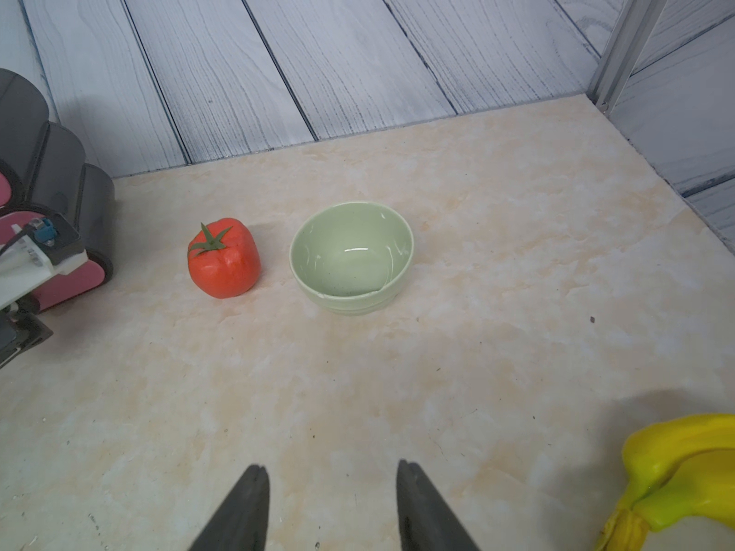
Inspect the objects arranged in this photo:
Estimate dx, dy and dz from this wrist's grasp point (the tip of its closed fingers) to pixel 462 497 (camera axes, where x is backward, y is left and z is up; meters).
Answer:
(-0.128, -0.076, -0.091)

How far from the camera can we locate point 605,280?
31.5cm

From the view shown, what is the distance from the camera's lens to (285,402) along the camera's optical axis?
10.39 inches

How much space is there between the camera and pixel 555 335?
0.286 metres

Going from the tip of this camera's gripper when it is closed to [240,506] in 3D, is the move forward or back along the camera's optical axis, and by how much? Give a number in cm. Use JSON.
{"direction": "back", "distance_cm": 2.4}

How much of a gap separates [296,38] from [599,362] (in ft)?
1.582

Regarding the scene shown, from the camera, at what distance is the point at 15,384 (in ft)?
0.950

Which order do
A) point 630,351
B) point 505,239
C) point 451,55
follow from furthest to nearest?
point 451,55
point 505,239
point 630,351

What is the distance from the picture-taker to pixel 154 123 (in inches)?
18.54

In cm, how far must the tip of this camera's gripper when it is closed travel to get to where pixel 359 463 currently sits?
16.4

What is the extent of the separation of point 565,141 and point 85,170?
0.636 metres

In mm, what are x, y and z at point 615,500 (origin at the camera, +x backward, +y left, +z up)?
(-216, -162, -139)

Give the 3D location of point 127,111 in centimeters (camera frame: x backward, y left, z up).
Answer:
(-45.3, 37.4, 23.8)

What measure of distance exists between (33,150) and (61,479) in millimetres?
315

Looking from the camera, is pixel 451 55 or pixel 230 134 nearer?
pixel 451 55

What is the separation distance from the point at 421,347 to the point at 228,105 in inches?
17.41

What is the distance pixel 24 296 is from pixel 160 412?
0.500 ft

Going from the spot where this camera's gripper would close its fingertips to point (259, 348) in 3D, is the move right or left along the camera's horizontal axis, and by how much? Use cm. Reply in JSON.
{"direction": "left", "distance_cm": 9.9}

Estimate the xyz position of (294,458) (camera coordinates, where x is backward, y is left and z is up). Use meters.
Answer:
(-0.238, 0.060, -0.138)

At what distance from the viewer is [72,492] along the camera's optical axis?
22.9 cm

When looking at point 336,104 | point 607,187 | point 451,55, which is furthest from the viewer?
point 336,104

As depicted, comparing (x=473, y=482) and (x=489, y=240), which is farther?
(x=489, y=240)

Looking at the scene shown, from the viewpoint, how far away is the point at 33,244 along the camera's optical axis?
23.5 centimetres

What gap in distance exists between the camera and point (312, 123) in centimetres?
50.1

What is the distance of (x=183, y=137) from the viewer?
19.28 inches

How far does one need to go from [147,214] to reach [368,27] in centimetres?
39.4

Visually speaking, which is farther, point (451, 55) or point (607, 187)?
point (451, 55)
